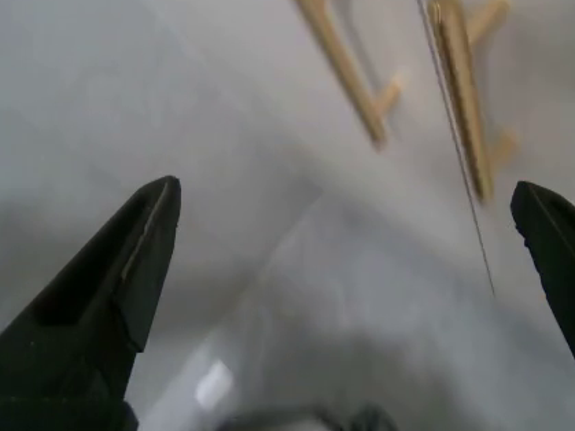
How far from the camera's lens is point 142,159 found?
2.301 ft

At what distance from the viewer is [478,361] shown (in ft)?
2.44

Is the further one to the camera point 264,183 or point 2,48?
point 264,183

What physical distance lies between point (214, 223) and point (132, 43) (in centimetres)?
35.4

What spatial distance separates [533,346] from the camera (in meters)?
0.71

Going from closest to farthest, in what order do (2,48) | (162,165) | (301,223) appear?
(2,48) → (162,165) → (301,223)

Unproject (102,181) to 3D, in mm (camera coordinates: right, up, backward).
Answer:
(-273, 50, -681)

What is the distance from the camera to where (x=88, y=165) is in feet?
2.15

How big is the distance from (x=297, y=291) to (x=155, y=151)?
0.42m

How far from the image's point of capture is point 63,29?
0.56 meters

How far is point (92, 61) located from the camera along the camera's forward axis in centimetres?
59.5

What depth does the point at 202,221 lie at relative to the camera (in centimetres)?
83.8

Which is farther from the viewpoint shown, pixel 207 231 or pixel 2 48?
pixel 207 231

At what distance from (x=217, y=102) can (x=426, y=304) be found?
1.688 feet

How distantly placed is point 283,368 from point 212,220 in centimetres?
33.0

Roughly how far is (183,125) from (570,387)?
2.386ft

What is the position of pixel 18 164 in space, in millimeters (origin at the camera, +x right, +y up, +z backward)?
(-349, 68, -604)

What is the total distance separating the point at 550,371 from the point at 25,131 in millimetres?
838

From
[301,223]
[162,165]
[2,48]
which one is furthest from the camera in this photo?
[301,223]

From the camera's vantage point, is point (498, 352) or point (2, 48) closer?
point (2, 48)

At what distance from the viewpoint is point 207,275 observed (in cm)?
91.5

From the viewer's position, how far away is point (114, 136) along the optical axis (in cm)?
65.7

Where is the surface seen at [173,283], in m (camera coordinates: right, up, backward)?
(-0.216, -0.129, -0.877)
